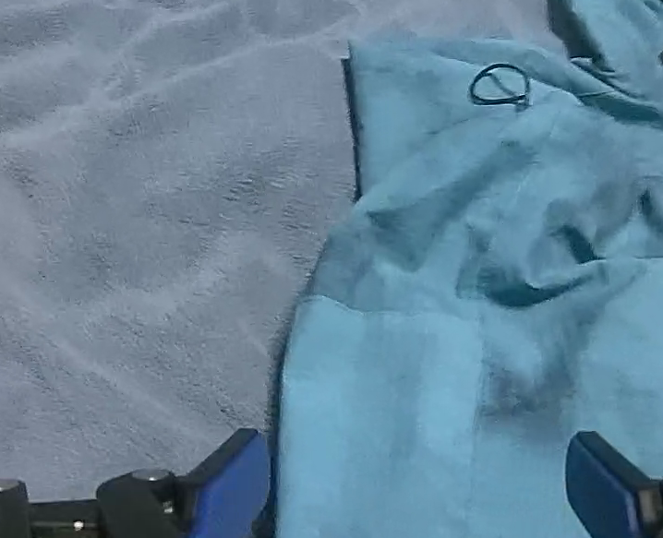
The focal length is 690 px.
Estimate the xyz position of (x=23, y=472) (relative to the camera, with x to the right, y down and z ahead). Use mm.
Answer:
(-110, 70, 219)

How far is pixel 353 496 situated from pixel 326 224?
0.143 meters

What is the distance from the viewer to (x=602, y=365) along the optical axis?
24.8 centimetres

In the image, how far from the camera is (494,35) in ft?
1.515

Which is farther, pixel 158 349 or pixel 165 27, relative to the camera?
pixel 165 27

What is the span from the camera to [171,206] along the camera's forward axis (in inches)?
11.91

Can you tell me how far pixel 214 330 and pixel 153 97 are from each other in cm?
12.9

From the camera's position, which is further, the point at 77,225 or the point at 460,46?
the point at 460,46

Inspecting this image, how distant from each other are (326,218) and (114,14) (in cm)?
19.8

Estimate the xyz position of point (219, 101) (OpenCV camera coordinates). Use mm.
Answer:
(-58, -84, 342)

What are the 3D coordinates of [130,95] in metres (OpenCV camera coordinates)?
(-0.104, -0.088, 0.335)

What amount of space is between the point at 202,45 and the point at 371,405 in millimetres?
242

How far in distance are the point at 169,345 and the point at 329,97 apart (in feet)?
0.565

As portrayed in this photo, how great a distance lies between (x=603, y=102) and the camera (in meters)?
0.429

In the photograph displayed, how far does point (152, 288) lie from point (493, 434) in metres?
0.150

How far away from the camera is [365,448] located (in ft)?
0.763

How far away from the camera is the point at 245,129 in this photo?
33.4cm

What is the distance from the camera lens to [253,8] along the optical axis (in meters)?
0.416

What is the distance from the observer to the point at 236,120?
0.336m

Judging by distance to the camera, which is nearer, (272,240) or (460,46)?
(272,240)

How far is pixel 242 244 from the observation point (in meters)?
0.308
